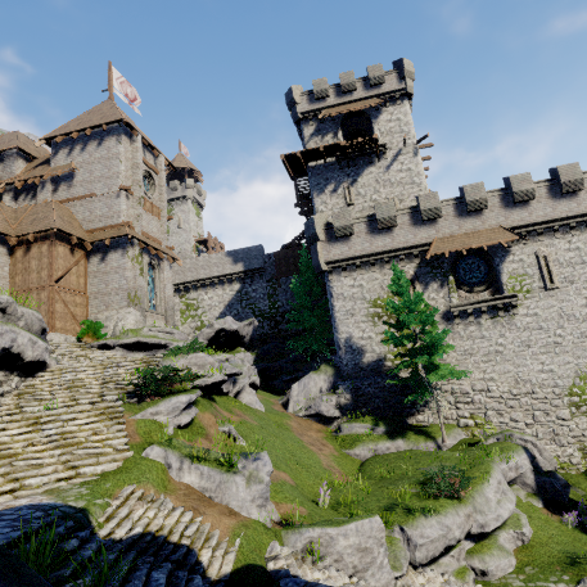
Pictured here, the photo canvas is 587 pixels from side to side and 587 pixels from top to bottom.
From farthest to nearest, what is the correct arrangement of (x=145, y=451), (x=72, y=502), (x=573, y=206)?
(x=573, y=206) → (x=145, y=451) → (x=72, y=502)

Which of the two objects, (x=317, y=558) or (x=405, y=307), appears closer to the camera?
(x=317, y=558)

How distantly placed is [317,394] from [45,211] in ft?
71.8

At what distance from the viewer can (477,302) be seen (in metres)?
25.6

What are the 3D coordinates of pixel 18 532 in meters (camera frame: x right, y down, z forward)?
(-4.21, 3.67, 6.73)

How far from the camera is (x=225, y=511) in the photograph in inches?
433

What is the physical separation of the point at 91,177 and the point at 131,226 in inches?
194

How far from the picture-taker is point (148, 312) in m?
30.2

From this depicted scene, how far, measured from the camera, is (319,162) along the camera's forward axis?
3642 centimetres

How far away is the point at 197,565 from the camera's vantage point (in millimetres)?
8845

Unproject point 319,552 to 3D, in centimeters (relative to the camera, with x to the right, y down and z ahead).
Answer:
(70, 669, 1080)

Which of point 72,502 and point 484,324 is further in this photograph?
point 484,324

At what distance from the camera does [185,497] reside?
1103cm

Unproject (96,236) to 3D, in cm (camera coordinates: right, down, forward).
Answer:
(-1354, -398, 2939)

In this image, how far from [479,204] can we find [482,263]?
13.1 feet

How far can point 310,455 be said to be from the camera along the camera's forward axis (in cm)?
1991

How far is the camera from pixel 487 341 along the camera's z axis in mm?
25492

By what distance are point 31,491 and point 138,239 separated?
71.5 ft

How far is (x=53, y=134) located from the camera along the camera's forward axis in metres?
32.2

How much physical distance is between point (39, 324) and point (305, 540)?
14.7 meters

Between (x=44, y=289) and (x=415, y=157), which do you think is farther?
(x=415, y=157)

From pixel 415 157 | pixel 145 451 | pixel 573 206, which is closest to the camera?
pixel 145 451

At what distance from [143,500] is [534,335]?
23.9 meters
